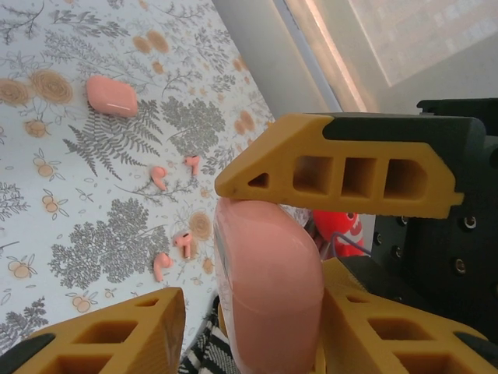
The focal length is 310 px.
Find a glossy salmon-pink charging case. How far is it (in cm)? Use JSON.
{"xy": [111, 97], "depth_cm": 35.5}
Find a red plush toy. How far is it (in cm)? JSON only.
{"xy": [329, 222], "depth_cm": 64.0}
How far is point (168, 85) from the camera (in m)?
0.472
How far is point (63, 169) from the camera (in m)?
0.305
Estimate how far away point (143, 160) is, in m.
0.386
